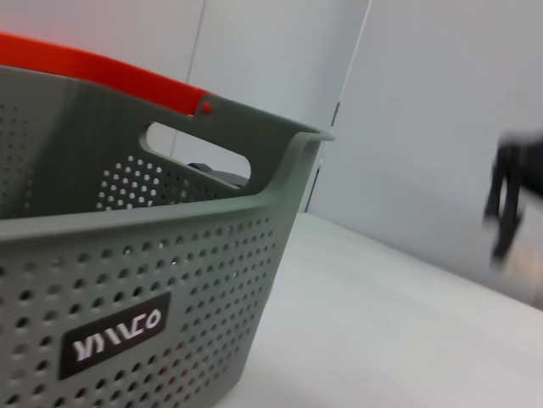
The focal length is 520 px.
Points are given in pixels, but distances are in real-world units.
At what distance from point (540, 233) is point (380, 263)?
25.3cm

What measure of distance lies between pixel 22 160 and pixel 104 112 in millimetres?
76

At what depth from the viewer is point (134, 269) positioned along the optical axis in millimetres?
207

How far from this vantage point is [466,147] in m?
0.815

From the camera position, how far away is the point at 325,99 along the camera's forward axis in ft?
2.770

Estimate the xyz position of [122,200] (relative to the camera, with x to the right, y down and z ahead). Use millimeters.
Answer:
(-124, -6, 448)

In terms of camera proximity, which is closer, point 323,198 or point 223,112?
point 223,112

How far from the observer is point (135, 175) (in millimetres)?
441

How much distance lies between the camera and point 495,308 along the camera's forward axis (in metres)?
0.711

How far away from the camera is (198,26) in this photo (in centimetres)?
55.0

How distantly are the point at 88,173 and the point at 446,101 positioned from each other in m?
0.587

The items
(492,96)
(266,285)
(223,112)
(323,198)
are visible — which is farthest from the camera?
(323,198)

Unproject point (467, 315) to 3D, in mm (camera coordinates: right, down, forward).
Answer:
(253, 136, 653)

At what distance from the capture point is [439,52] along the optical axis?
813 mm

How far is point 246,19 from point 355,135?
0.342 meters

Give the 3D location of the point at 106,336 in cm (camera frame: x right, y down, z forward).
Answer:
(-6.4, 5.2, 20.9)

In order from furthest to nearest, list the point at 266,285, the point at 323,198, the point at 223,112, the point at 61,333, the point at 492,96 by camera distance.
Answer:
the point at 323,198, the point at 492,96, the point at 223,112, the point at 266,285, the point at 61,333

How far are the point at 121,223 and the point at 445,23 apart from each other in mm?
760

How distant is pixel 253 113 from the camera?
0.381m

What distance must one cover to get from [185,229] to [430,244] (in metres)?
0.705

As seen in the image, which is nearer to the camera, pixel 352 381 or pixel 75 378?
pixel 75 378

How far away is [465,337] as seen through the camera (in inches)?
22.79

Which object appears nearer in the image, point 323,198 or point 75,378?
point 75,378
